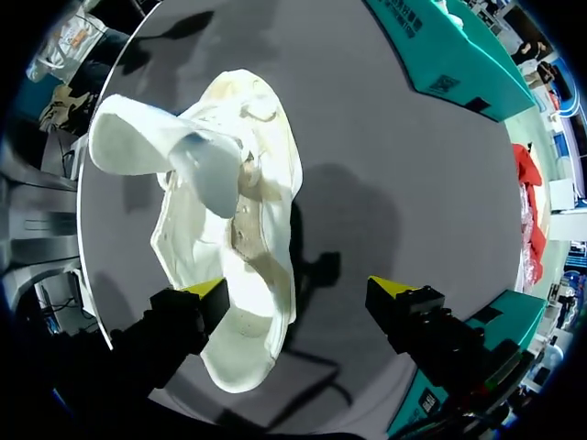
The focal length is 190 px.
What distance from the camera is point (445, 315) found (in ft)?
0.171

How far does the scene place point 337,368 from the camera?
0.656 feet

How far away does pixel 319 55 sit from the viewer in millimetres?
216

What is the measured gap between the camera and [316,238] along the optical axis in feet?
0.676

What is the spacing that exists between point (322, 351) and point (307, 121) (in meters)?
0.287

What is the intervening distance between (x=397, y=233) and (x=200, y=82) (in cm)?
33.4

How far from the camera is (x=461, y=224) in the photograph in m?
0.213

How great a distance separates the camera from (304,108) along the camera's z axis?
0.694 feet

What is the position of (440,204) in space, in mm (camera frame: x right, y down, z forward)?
(195, -8, 213)

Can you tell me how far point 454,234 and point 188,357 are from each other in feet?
1.422

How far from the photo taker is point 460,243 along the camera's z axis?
0.212m

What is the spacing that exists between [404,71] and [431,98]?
0.062m

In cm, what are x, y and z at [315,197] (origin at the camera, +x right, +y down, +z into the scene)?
(1.9, -1.4, 20.8)

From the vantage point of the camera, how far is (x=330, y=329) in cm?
20.2

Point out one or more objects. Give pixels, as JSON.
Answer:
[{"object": "white shoe", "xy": [261, 165]}]
